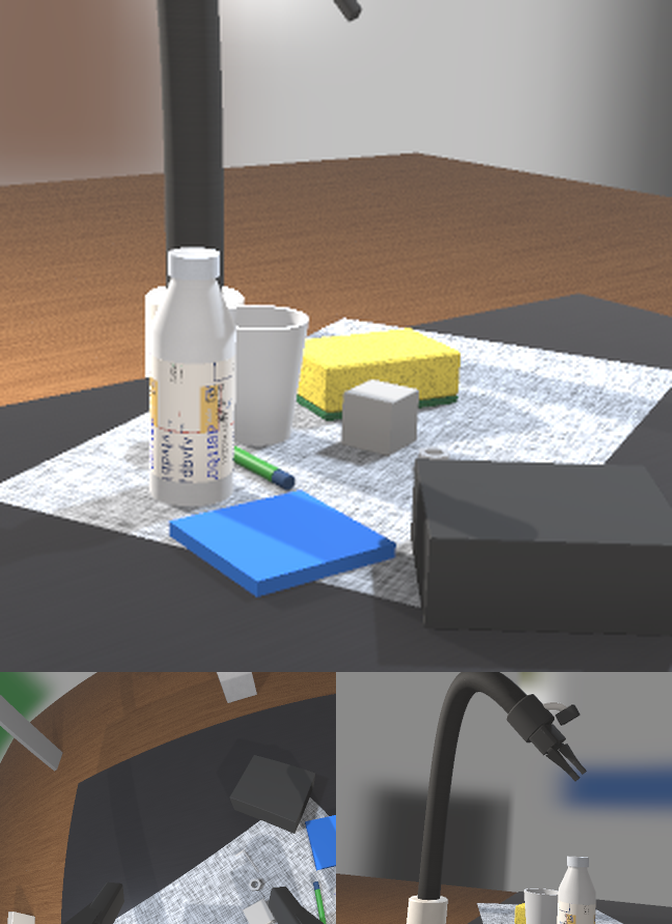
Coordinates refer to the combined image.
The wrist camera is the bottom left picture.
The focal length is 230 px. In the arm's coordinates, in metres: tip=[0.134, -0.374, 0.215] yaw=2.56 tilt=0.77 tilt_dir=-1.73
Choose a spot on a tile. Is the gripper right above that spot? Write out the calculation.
Tile: pixel (333, 841)
Spot straight below the gripper: (253, 920)
Gap right in the image: about 0.151 m
Gap up in the image: about 0.121 m
Image right, in the arm's axes = (cos(yaw), sin(yaw)) = (cos(2.56), sin(2.56)) = (-0.836, 0.549)
Image up, in the arm's axes = (-sin(yaw), cos(yaw)) = (-0.549, -0.836)
Move = gap right * image right + gap up * image up = 0.151 * (-0.836, 0.549) + 0.121 * (-0.549, -0.836) = (-0.193, -0.018) m
Target = tip + move = (0.134, -0.374) + (-0.193, -0.018) = (-0.059, -0.392) m
Distance to move = sqrt((-0.193)^2 + (-0.018)^2) = 0.194 m
Lined up (within 0.02 m)? 0.194 >= 0.02, so no
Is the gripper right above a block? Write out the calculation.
Block: pixel (258, 915)
Spot straight below the gripper: (253, 920)
Gap right in the image: about 0.009 m
Gap up in the image: about 0.008 m
Image right, in the arm's axes = (cos(yaw), sin(yaw)) = (cos(2.56), sin(2.56)) = (-0.836, 0.549)
Image up, in the arm's axes = (-sin(yaw), cos(yaw)) = (-0.549, -0.836)
Move = gap right * image right + gap up * image up = 0.009 * (-0.836, 0.549) + 0.008 * (-0.549, -0.836) = (-0.012, -0.002) m
Target = tip + move = (0.134, -0.374) + (-0.012, -0.002) = (0.122, -0.376) m
Distance to move = sqrt((-0.012)^2 + (-0.002)^2) = 0.012 m
Lined up (within 0.02 m)? 0.012 < 0.02, so yes
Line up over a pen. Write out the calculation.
Pen: pixel (319, 902)
Spot straight below the gripper: (253, 920)
Gap right in the image: about 0.110 m
Gap up in the image: about 0.020 m
Image right, in the arm's axes = (cos(yaw), sin(yaw)) = (cos(2.56), sin(2.56)) = (-0.836, 0.549)
Image up, in the arm's axes = (-sin(yaw), cos(yaw)) = (-0.549, -0.836)
Move = gap right * image right + gap up * image up = 0.110 * (-0.836, 0.549) + 0.020 * (-0.549, -0.836) = (-0.103, 0.044) m
Target = tip + move = (0.134, -0.374) + (-0.103, 0.044) = (0.031, -0.330) m
Distance to move = sqrt((-0.103)^2 + 0.044^2) = 0.112 m
Already lined up (within 0.02 m)? 0.112 >= 0.02, so no
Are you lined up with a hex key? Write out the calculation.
Hex key: pixel (248, 859)
Spot straight below the gripper: (253, 920)
Gap right in the image: about -0.006 m
Gap up in the image: about 0.112 m
Image right, in the arm's axes = (cos(yaw), sin(yaw)) = (cos(2.56), sin(2.56)) = (-0.836, 0.549)
Image up, in the arm's axes = (-sin(yaw), cos(yaw)) = (-0.549, -0.836)
Move = gap right * image right + gap up * image up = -0.006 * (-0.836, 0.549) + 0.112 * (-0.549, -0.836) = (-0.056, -0.097) m
Target = tip + move = (0.134, -0.374) + (-0.056, -0.097) = (0.078, -0.471) m
Distance to move = sqrt((-0.056)^2 + (-0.097)^2) = 0.112 m
Lined up (within 0.02 m)? 0.112 >= 0.02, so no
